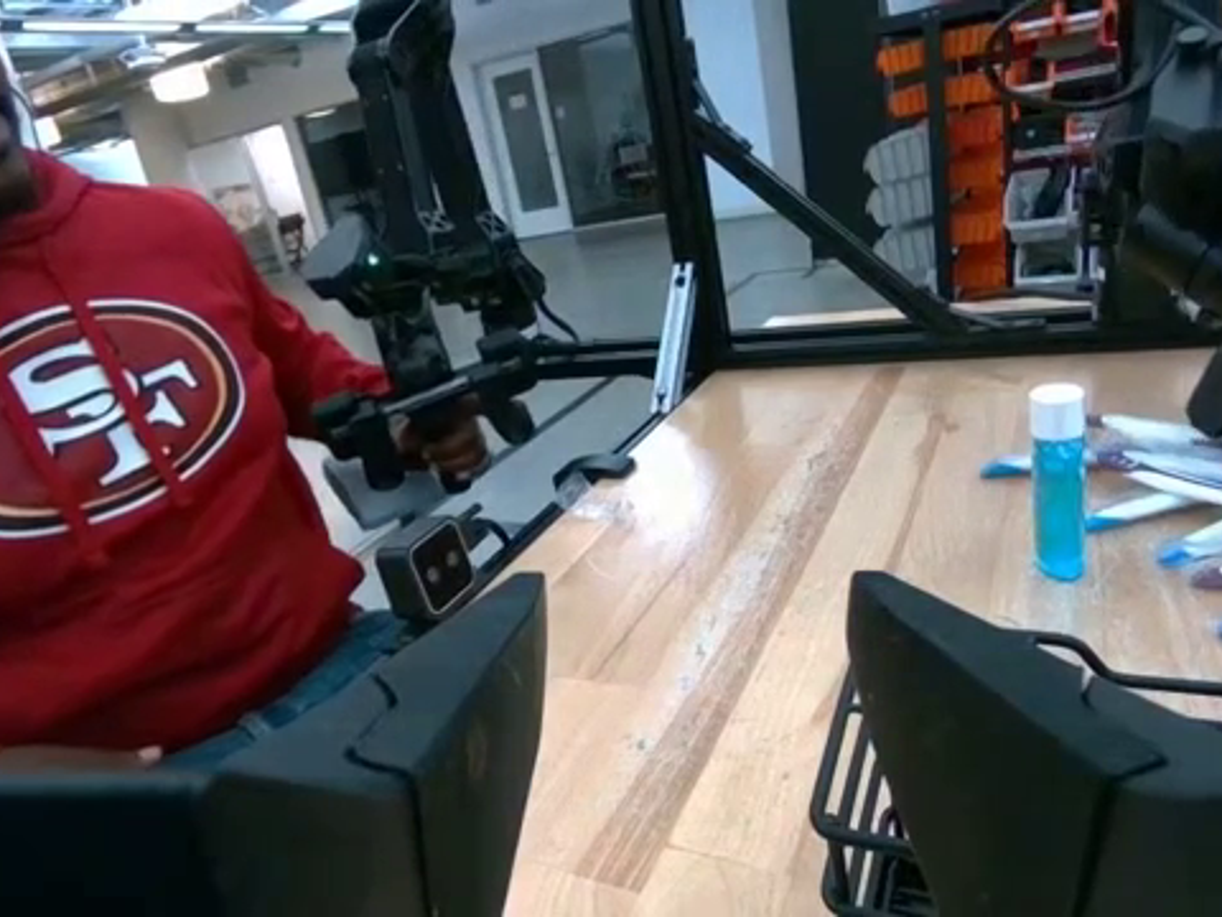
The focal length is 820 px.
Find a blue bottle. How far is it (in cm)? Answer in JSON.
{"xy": [1057, 398], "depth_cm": 36.4}
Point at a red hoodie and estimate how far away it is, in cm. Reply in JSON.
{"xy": [62, 531], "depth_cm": 45.8}
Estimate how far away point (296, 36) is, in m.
3.890
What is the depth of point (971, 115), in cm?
238.4
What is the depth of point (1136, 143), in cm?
46.2
